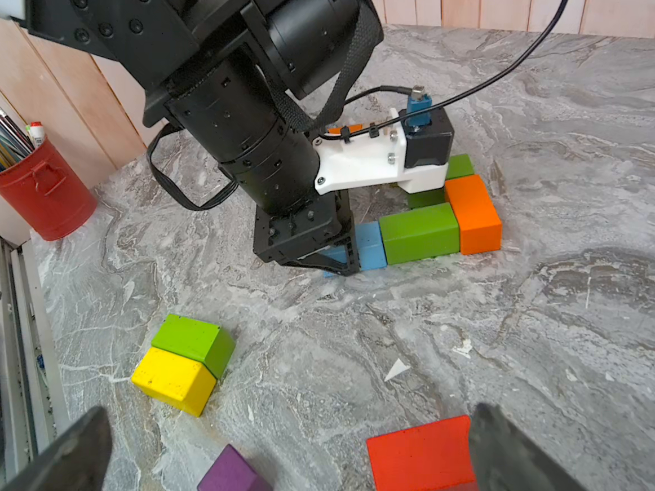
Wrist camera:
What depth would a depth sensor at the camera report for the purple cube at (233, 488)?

approximately 221 mm

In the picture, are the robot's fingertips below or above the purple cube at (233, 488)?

above

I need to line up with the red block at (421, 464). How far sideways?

right: 68 mm

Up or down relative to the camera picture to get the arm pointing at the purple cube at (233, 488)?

down

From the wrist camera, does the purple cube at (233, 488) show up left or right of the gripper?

left

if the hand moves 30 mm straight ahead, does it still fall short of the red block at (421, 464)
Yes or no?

yes

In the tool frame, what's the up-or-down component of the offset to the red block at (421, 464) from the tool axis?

down: 114 mm

